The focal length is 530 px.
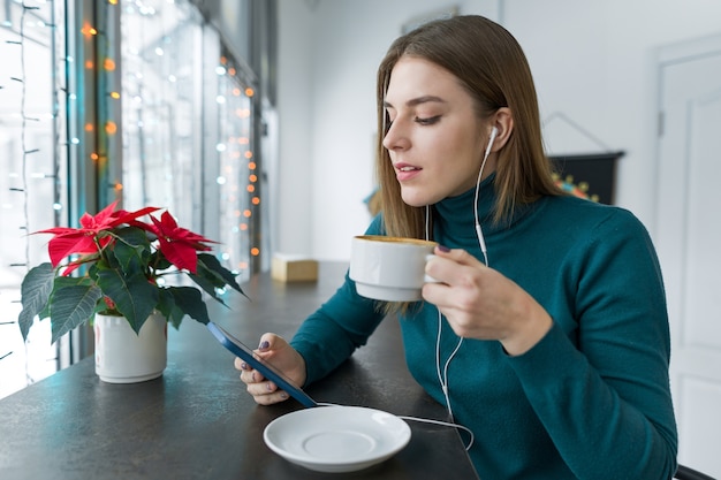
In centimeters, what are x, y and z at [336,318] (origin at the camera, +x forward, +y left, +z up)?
(107, 5, -16)

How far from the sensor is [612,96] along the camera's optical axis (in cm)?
310

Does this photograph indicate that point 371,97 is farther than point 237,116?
Yes

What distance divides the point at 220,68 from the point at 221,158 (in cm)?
52

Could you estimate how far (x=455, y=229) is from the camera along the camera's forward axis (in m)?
1.00

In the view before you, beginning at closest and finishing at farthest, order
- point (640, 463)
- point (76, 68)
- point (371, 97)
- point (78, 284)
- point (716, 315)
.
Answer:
point (640, 463)
point (78, 284)
point (76, 68)
point (716, 315)
point (371, 97)

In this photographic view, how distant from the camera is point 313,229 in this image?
544cm

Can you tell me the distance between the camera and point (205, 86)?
114 inches

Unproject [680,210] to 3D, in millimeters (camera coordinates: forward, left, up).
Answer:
(2764, -1671, 157)

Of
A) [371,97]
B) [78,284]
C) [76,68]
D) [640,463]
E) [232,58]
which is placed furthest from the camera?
[371,97]

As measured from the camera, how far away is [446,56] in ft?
2.79

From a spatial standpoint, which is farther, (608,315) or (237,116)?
(237,116)

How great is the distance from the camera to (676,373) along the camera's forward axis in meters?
2.75

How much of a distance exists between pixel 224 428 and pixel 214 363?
0.33m

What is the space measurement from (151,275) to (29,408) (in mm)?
253

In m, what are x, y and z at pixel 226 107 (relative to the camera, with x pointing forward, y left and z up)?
(3.36, 0.85, 0.84)

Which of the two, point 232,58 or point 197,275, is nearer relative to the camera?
point 197,275

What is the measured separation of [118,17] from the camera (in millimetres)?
1562

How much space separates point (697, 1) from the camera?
272cm

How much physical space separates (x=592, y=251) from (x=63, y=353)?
1301 mm

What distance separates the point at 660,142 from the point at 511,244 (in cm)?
243

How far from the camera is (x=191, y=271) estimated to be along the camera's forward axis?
0.86 m

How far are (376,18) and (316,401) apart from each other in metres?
4.58
